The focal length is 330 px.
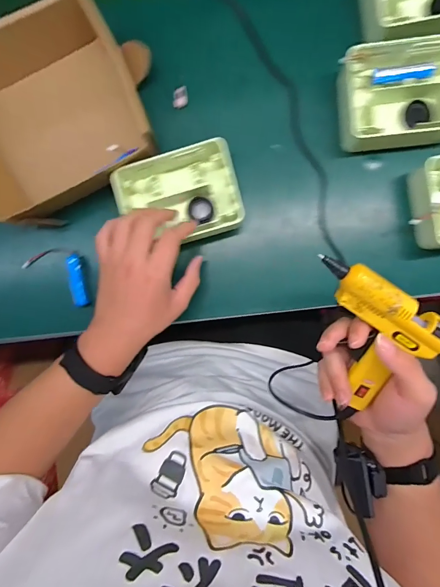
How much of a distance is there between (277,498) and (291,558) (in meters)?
0.06

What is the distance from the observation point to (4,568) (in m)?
0.24

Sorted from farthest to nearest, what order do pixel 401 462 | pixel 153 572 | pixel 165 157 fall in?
pixel 165 157 > pixel 401 462 > pixel 153 572

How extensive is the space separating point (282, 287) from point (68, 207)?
302 millimetres

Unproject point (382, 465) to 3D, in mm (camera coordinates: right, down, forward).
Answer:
(172, 181, 343)

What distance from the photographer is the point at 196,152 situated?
0.40 m

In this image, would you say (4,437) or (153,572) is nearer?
(153,572)

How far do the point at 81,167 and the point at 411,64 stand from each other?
1.531 feet

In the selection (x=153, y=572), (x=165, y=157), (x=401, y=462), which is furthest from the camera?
(x=165, y=157)

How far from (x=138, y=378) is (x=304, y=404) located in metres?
0.26

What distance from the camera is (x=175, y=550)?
0.27 m

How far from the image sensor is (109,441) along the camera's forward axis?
414mm

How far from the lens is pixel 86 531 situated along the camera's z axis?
10.83 inches

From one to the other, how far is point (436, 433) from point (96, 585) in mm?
1115

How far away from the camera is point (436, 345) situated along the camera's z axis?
0.981ft

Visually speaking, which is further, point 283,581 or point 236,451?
point 236,451

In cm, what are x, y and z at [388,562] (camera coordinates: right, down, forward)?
(19.2, 30.5, 36.9)

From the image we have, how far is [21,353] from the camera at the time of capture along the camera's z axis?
0.92m

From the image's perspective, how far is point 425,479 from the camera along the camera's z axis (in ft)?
1.11

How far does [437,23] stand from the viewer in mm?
362

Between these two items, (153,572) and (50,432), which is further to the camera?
(50,432)

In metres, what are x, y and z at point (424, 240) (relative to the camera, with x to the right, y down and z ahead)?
(0.258, -0.066, 0.411)

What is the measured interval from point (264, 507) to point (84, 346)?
25.3 cm
